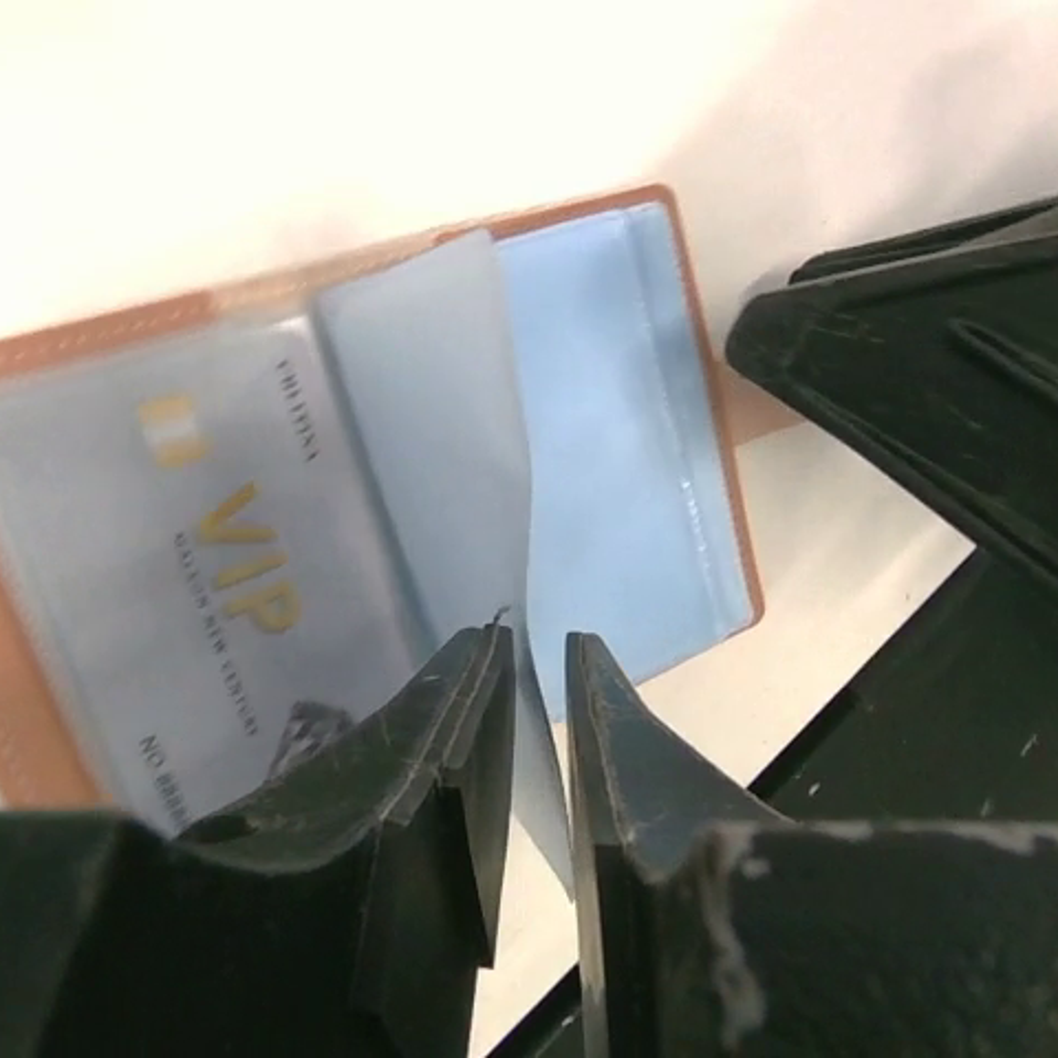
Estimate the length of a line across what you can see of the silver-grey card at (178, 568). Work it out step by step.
Physical size ≈ 6.1 cm
Endpoints: (26, 625), (373, 496)
Size in pixels = √((373 - 26)² + (625 - 496)²) = 370 px
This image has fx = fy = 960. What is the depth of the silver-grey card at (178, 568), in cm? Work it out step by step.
Distance = focal length · physical size / size in pixels = 960 · 6.1 / 370 = 15.8 cm
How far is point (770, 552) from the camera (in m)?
0.240
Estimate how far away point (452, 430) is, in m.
0.177
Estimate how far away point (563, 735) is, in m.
0.208
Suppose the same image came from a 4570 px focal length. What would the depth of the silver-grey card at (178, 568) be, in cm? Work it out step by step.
Distance = focal length · physical size / size in pixels = 4570 · 6.1 / 370 = 75.3 cm
